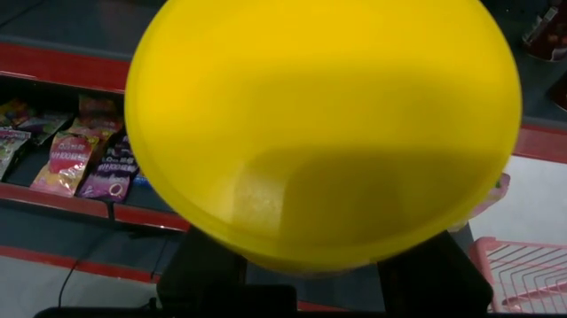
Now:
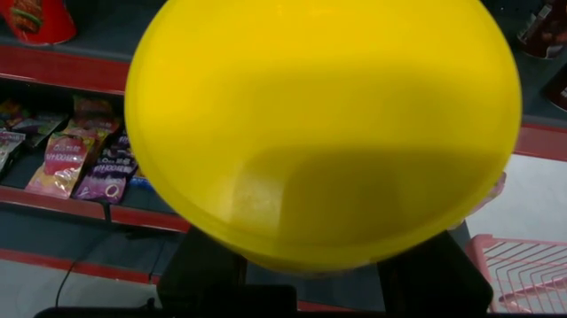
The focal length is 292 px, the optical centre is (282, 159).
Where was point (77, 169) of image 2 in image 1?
[82, 168]
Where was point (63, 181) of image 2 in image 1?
[67, 179]
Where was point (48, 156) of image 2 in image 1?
[53, 154]
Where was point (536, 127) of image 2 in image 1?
[540, 130]
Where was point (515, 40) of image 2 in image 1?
[520, 42]
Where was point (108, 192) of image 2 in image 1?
[112, 191]
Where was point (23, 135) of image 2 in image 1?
[29, 134]
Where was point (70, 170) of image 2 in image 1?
[75, 169]
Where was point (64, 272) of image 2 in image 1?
[67, 270]
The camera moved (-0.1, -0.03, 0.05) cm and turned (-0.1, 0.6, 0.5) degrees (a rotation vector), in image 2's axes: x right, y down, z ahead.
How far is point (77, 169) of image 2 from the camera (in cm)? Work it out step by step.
Match in image 1: (82, 168)
Lens distortion: small
Corrected for the turn = (82, 168) rotated by (0.1, -0.6, -0.5) degrees = (78, 169)
Shift in x = 78 - 77 = 1 px, too small to triangulate
Estimated depth ~ 72.0 cm
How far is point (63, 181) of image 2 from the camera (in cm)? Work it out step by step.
Match in image 1: (67, 179)
Lens distortion: small
Corrected for the turn = (67, 179) rotated by (0.1, -0.6, -0.5) degrees = (62, 181)
Shift in x = 62 - 63 = -1 px, too small to triangulate
Estimated depth ~ 70.7 cm
